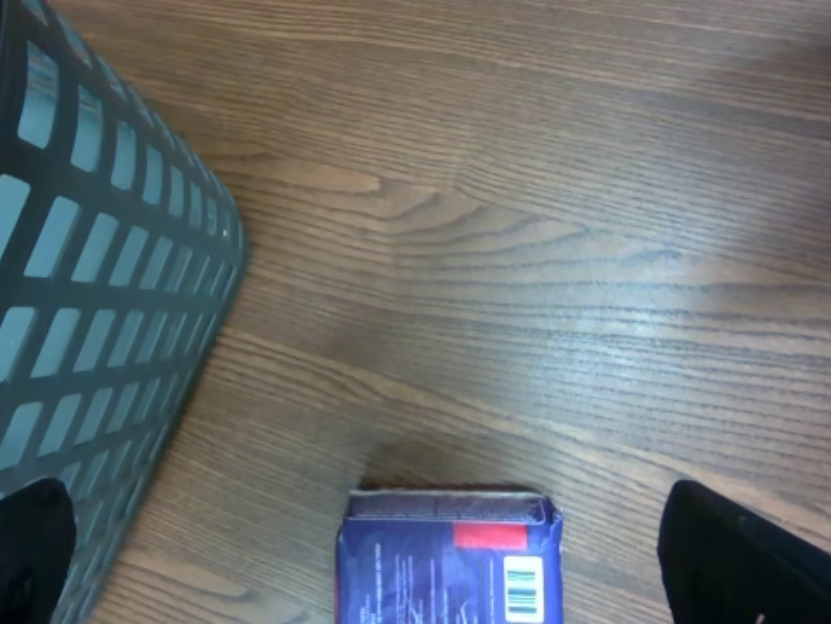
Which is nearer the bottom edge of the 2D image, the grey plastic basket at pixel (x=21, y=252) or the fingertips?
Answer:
the fingertips
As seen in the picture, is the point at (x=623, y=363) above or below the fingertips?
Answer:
above
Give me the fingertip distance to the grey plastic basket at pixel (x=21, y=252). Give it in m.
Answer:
about 0.129 m
